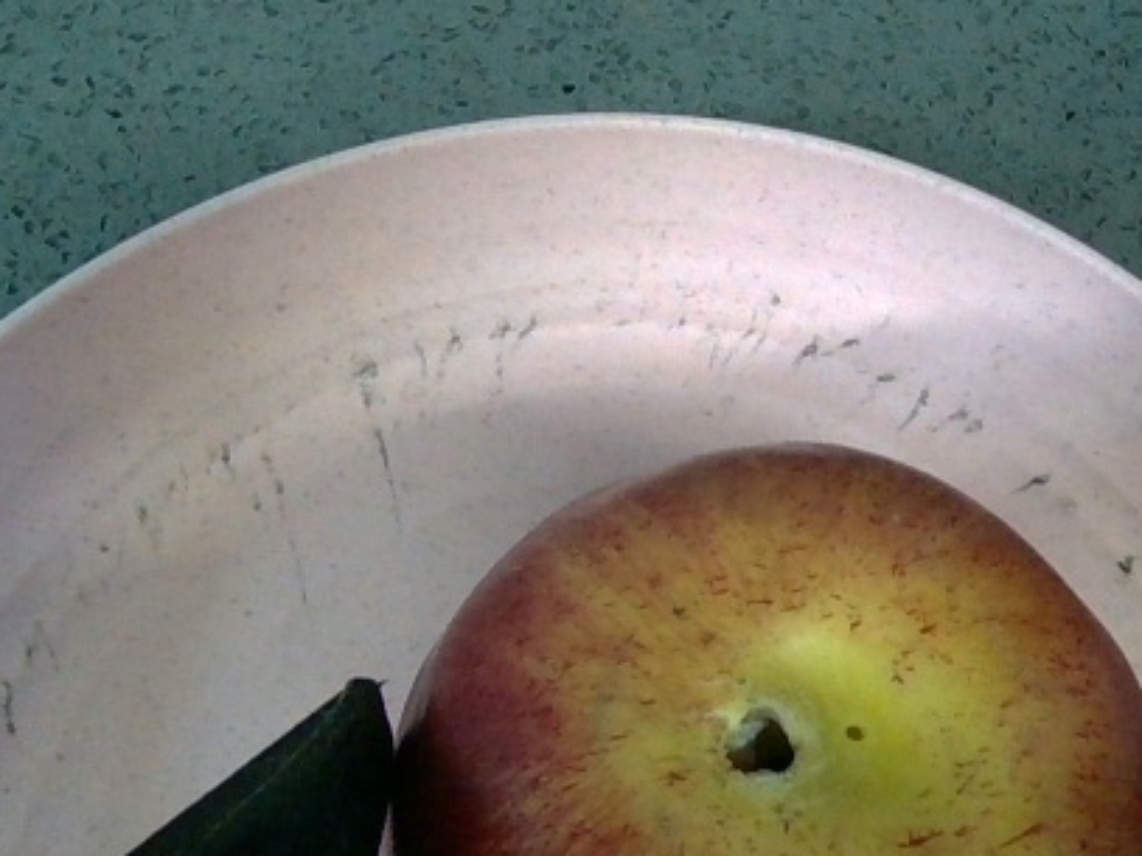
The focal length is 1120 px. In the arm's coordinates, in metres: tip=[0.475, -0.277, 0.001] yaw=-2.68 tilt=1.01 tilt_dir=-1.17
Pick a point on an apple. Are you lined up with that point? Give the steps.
Apple: pixel (781, 843)
Spot straight below the gripper: (825, 729)
Gap right in the image ≈ -0.007 m
Gap up in the image ≈ -0.013 m
Image right, in the arm's axes = (cos(yaw), sin(yaw)) = (cos(-2.68), sin(-2.68)) = (-0.895, -0.445)
Image up, in the arm's axes = (-sin(yaw), cos(yaw)) = (0.445, -0.895)
Move = gap right × image right + gap up × image up = -0.007 × (-0.895, -0.445) + (-0.013) × (0.445, -0.895) = (0.000, 0.015) m
Goal = tip + move = (0.475, -0.277) + (0.000, 0.015) = (0.475, -0.262) m
Distance to move = √(0.000² + 0.015²) = 0.015 m
Lined up (within 0.02 m)? 0.015 < 0.02, so yes
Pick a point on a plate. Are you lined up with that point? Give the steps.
Plate: pixel (209, 489)
Spot straight below the gripper: (825, 729)
Gap right in the image ≈ -0.079 m
Gap up in the image ≈ 0.047 m
Image right, in the arm's axes = (cos(yaw), sin(yaw)) = (cos(-2.68), sin(-2.68)) = (-0.895, -0.445)
Image up, in the arm's axes = (-sin(yaw), cos(yaw)) = (0.445, -0.895)
Move = gap right × image right + gap up × image up = -0.079 × (-0.895, -0.445) + 0.047 × (0.445, -0.895) = (0.092, -0.007) m
Goal = tip + move = (0.475, -0.277) + (0.092, -0.007) = (0.567, -0.284) m
Distance to move = √(0.092² + (-0.007)²) = 0.092 m
Lined up (within 0.02 m)? 0.092 ≥ 0.02, so no
